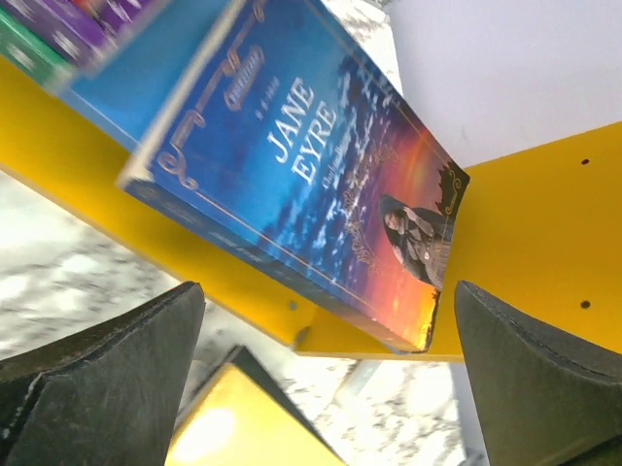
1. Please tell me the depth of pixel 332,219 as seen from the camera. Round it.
23 cm
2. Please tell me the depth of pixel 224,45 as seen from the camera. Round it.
20 cm
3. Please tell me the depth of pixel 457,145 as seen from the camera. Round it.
62 cm
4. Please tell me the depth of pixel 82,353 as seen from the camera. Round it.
9 cm
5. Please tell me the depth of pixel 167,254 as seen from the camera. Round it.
35 cm
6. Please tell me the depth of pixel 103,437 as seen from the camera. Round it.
9 cm
